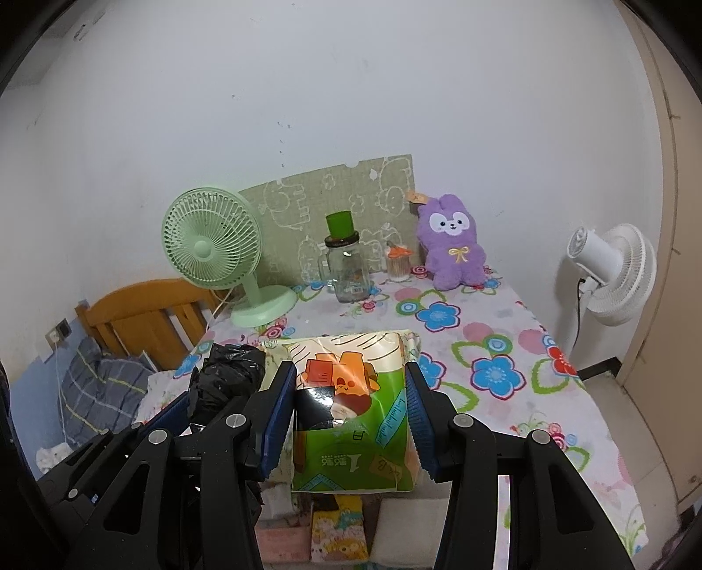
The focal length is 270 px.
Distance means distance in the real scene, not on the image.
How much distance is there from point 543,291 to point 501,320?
0.443 meters

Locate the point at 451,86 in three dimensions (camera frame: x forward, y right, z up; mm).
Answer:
(447, 237, 496)

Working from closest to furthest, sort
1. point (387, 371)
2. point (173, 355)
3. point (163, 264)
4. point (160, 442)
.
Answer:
point (160, 442) < point (387, 371) < point (163, 264) < point (173, 355)

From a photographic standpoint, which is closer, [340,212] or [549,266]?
[340,212]

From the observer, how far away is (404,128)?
0.516m

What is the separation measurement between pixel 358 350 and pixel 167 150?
79.0 cm

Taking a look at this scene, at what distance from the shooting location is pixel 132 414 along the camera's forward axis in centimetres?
62.4

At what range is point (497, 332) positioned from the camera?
392mm

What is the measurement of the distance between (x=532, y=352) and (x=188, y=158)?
2.838 feet

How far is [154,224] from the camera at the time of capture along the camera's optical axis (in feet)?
2.107

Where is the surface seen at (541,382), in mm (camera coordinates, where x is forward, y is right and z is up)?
(283, 258, -110)

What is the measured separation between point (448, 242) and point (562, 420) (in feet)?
1.319

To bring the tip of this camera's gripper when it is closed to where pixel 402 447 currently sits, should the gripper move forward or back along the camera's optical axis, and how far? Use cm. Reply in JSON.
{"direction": "back", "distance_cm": 3.2}

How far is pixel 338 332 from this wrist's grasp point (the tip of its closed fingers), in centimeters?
36.8

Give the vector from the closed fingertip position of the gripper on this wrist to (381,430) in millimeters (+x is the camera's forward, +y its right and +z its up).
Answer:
(-30, 12, -16)

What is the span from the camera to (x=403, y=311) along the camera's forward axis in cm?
50.8

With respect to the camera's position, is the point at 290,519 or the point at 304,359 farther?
the point at 290,519

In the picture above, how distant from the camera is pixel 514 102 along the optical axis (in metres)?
0.439

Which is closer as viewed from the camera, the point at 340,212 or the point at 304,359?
the point at 304,359

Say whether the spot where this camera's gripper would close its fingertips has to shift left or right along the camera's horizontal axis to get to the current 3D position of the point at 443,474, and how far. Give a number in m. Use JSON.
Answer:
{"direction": "right", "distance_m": 0.026}

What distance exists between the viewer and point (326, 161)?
1.859ft

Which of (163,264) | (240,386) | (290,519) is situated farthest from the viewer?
(163,264)

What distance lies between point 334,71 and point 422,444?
2.230 feet

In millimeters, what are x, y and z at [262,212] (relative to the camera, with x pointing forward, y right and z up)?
(634, -219, 221)

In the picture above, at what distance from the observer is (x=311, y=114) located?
20.02 inches

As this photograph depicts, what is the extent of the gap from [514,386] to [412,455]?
0.280 meters

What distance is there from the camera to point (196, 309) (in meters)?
0.765
